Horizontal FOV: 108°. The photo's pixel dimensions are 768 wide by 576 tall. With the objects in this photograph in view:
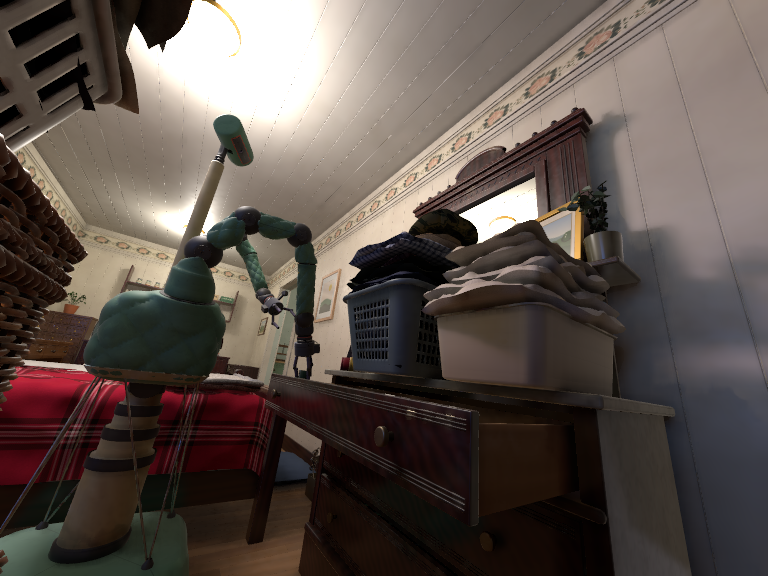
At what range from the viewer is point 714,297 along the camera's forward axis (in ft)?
2.484

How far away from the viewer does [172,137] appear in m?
2.315

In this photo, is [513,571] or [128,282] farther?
[128,282]

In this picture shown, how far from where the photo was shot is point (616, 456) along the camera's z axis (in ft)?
1.741

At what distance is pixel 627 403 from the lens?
0.547 meters

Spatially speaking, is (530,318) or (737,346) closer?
(530,318)

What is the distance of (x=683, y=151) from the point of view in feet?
2.935

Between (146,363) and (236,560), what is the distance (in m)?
0.933

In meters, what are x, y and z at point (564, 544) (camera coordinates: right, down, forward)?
(0.320, 0.454, 0.498)

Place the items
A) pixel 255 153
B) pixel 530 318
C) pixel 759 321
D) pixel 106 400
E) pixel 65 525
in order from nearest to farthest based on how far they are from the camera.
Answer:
pixel 530 318
pixel 759 321
pixel 65 525
pixel 106 400
pixel 255 153

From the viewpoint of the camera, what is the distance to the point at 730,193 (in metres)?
0.786

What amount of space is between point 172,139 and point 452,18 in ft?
7.567

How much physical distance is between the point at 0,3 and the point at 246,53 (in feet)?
5.803

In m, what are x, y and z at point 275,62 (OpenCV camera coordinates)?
(-0.637, -1.324, 1.651)

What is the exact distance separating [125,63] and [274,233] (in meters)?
0.646

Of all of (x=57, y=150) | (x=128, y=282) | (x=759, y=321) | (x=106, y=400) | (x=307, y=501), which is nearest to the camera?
(x=759, y=321)

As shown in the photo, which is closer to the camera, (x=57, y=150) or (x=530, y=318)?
(x=530, y=318)

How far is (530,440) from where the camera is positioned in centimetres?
46.3

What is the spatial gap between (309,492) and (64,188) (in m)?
4.345

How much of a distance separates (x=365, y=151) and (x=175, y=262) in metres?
1.647

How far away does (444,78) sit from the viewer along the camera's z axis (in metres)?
1.629

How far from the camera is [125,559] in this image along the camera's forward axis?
797mm

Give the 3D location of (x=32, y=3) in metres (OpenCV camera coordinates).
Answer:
(-0.354, -0.287, 0.283)
